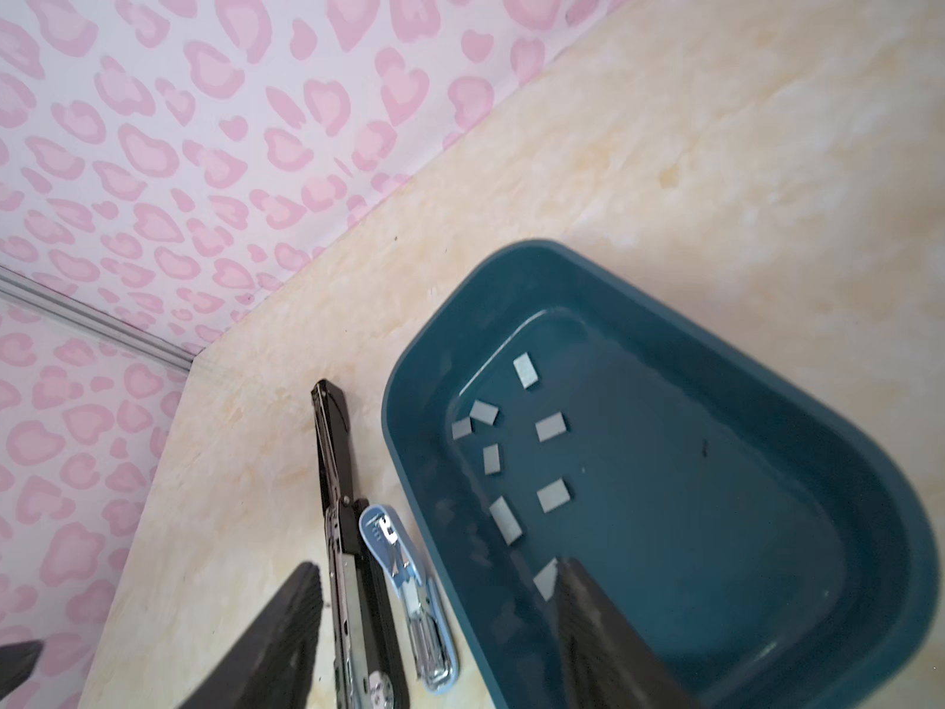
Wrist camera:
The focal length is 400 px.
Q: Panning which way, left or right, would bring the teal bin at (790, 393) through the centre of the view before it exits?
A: right
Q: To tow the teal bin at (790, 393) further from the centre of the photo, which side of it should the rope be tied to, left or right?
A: right
